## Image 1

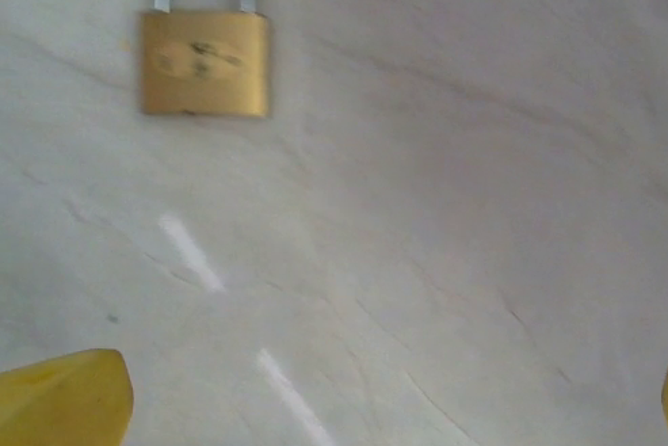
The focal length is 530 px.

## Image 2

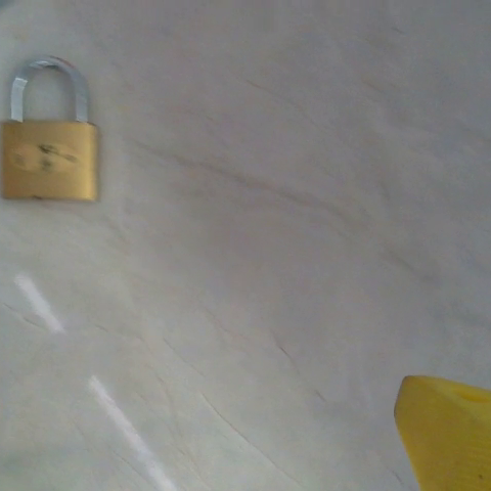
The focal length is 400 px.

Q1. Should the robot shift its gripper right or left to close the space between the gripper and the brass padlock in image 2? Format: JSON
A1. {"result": "left"}

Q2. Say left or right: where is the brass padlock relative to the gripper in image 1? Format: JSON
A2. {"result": "left"}

